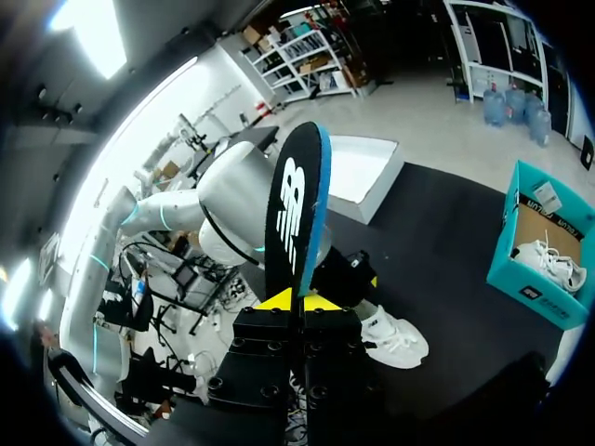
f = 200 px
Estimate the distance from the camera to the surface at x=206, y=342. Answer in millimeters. 1556 millimetres
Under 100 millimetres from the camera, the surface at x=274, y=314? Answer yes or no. yes
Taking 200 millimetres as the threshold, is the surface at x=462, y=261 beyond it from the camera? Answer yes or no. yes
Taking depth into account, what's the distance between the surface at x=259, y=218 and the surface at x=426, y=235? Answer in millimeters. 462 millimetres
